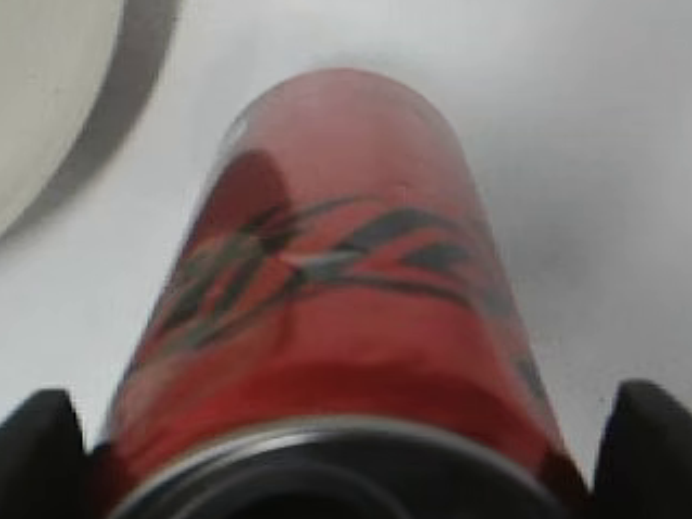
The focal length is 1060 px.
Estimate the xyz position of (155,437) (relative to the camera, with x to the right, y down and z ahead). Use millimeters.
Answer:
(-18, 17, 101)

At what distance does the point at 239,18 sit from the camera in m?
0.250

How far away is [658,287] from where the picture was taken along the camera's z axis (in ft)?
0.894

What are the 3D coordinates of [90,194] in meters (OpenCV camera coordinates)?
(-0.064, -0.016, 0.266)

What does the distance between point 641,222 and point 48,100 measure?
14.5 centimetres

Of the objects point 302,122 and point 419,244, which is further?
point 302,122

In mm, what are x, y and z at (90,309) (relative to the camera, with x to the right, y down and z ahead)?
(-66, 13, 278)

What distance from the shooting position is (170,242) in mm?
271

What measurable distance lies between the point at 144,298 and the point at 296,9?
0.277ft

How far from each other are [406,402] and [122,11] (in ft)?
0.509

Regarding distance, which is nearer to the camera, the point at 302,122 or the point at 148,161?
the point at 302,122

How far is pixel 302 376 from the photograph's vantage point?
101 millimetres

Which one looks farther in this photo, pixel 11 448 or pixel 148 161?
pixel 148 161

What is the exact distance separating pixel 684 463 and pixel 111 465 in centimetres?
5.4

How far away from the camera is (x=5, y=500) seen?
93mm

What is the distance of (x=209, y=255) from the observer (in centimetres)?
14.2

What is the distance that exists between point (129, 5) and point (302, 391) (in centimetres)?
17.3

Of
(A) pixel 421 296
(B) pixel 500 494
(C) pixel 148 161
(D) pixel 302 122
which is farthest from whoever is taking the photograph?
(C) pixel 148 161

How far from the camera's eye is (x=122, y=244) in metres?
0.271

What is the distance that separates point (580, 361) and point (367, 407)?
7.67 inches

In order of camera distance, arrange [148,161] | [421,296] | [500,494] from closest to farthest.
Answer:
[500,494] < [421,296] < [148,161]

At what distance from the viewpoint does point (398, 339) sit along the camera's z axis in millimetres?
107

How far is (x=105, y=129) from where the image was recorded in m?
0.260
